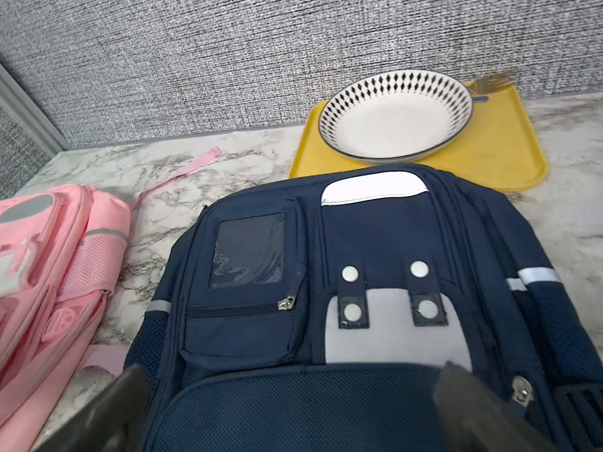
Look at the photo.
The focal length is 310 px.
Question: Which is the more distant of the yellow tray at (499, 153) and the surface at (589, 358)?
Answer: yellow tray at (499, 153)

